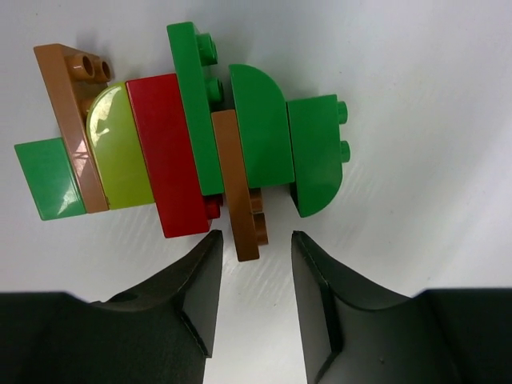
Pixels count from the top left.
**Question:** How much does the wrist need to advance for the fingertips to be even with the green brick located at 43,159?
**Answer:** 0.8 cm

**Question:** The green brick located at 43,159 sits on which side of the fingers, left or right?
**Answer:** left

